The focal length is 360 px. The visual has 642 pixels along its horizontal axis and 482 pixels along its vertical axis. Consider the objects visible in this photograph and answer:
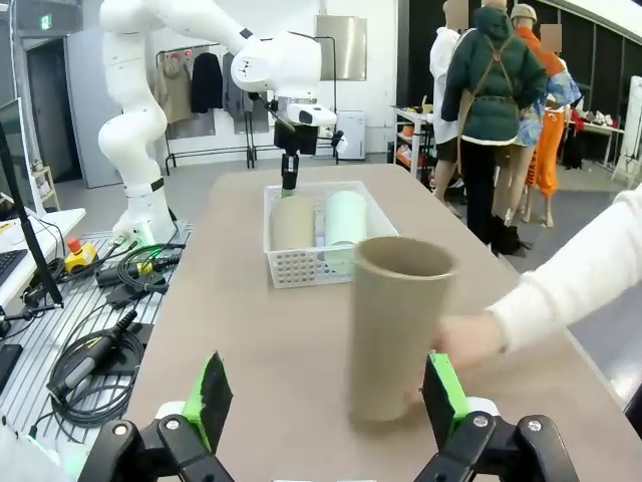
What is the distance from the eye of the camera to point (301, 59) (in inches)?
23.60

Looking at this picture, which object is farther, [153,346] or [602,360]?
[602,360]

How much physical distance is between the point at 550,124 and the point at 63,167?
5.24 meters

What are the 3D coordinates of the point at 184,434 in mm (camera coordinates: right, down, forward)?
(-37, 47, 84)

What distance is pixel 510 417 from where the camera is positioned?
0.34 m

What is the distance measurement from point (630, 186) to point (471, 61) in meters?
3.88

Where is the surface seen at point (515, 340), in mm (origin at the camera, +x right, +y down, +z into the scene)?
(198, 89, 335)

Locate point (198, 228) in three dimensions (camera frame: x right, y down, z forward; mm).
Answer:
(-271, -57, 766)

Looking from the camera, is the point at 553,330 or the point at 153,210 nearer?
the point at 553,330

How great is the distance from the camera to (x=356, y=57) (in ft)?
11.77

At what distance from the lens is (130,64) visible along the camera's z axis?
730mm

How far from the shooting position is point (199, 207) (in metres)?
2.89

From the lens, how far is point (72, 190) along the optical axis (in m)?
3.62

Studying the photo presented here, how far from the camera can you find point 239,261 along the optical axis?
643mm

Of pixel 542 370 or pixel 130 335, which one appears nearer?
pixel 542 370

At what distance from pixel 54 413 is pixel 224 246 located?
1.495ft

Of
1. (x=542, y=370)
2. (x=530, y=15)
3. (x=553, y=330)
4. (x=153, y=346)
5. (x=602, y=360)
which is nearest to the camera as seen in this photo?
(x=553, y=330)

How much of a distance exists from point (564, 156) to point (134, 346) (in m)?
4.94

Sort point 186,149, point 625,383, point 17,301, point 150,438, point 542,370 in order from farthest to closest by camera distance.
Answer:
point 186,149
point 625,383
point 17,301
point 542,370
point 150,438

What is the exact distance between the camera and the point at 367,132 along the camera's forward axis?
402.8 centimetres

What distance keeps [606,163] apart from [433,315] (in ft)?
18.98

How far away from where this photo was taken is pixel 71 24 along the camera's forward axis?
2660mm

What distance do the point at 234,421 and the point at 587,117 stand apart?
5329 mm
